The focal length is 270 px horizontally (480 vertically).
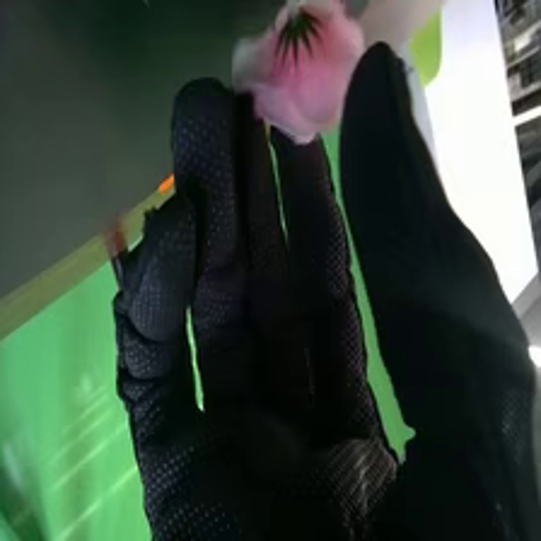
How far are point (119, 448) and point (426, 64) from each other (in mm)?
2376

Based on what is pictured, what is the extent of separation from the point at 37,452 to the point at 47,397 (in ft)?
0.385

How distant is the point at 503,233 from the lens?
2320 mm

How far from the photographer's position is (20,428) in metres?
1.011

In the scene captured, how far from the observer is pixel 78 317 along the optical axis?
1079 millimetres

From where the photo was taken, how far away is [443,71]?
6.897 ft

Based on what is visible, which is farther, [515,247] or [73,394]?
[515,247]

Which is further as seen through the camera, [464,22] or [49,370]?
[464,22]

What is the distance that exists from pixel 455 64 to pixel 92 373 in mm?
2680

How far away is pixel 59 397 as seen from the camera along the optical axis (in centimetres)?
105.0

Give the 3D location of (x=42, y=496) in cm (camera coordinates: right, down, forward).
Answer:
(-87.5, 48.5, 102.6)

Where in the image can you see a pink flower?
(317, 83)

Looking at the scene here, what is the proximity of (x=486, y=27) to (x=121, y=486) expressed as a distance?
3178mm

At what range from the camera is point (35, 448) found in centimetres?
102.3

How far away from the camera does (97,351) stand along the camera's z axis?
3.597ft

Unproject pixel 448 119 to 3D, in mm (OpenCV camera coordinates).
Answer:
(1372, -659, 2124)

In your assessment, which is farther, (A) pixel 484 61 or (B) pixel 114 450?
(A) pixel 484 61

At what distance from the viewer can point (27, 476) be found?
101.4cm
